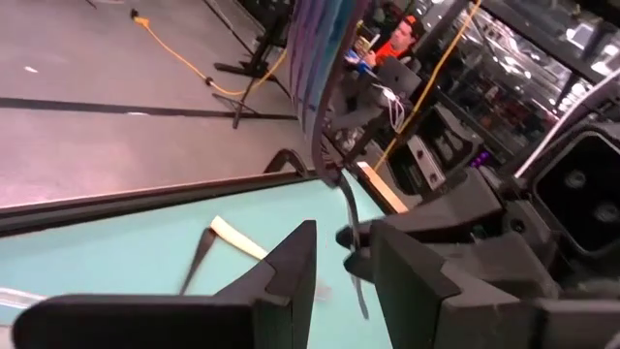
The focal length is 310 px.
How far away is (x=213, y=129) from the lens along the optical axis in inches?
81.05

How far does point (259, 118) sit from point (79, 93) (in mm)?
1192

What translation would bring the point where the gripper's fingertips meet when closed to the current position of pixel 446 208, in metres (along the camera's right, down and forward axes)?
(0.055, -0.004, 0.043)

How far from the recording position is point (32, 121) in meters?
1.36

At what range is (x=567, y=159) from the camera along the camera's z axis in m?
0.15

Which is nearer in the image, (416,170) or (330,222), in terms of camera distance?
(416,170)

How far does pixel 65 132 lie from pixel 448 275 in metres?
1.78

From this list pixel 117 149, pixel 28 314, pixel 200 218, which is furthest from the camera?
pixel 117 149

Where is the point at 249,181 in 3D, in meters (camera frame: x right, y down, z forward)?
(-0.107, 0.007, 0.529)

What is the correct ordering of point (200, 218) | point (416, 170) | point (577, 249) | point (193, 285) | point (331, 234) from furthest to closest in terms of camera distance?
1. point (331, 234)
2. point (200, 218)
3. point (193, 285)
4. point (416, 170)
5. point (577, 249)

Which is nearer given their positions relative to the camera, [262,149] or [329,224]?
[329,224]

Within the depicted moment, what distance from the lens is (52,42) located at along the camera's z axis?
1773 mm

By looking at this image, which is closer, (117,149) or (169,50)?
(117,149)

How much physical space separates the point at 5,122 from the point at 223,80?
5.007ft

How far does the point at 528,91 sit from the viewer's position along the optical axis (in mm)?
3073

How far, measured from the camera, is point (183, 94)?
2.15 m

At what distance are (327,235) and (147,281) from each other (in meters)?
0.31

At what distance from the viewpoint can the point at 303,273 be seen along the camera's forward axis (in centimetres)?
6.8

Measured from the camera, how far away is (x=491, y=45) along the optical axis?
3.16m

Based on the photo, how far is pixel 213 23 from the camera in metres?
3.38

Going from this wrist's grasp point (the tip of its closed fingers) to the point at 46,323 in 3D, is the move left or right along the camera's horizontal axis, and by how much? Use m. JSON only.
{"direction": "left", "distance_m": 0.041}

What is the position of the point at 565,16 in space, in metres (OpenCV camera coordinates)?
(2.330, -1.481, 2.865)

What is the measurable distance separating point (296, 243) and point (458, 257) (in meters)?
0.09

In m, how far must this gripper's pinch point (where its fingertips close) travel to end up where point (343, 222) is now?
0.52

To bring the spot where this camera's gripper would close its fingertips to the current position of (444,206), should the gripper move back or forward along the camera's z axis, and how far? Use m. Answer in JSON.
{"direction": "forward", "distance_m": 0.044}

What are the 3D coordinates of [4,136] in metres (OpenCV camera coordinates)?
(-1.233, -0.165, 1.242)

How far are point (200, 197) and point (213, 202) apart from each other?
0.075 ft
